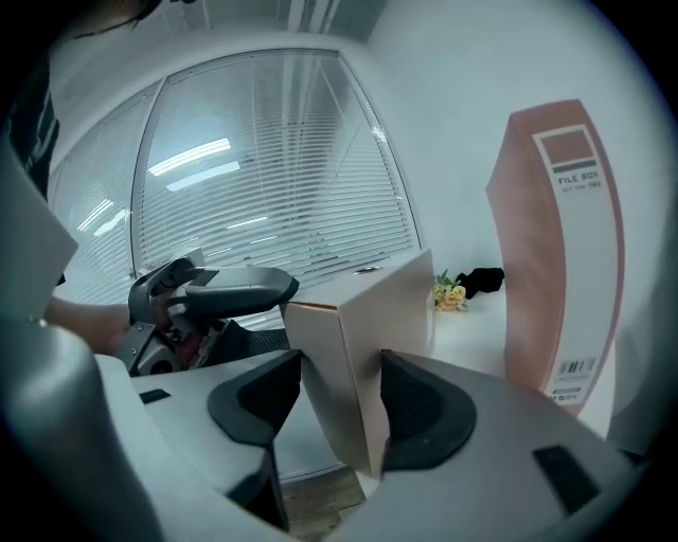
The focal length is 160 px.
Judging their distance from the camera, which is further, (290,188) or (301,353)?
(290,188)

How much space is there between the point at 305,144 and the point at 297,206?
27.4 centimetres

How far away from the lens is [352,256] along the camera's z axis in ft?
1.875

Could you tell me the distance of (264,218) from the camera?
48.2cm

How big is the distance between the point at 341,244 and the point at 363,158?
401 mm

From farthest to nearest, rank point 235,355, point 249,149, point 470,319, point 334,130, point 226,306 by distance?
point 334,130, point 249,149, point 470,319, point 235,355, point 226,306

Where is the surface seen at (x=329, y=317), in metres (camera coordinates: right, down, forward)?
(-0.005, 0.021, 0.074)

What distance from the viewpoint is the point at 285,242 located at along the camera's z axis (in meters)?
0.504

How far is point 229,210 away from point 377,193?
0.558 metres

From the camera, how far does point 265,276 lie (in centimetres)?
10.2

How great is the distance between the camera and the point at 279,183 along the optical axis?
19.47 inches

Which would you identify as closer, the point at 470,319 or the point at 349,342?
the point at 349,342

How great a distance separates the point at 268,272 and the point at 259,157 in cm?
60.2

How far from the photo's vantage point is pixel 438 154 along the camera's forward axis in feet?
2.014

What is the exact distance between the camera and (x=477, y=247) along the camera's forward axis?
611mm

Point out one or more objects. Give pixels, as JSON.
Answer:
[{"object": "pink box", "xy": [560, 244]}]

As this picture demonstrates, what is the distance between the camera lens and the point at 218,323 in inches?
5.34

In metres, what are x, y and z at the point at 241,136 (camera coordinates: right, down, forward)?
(-0.381, -0.517, 0.442)
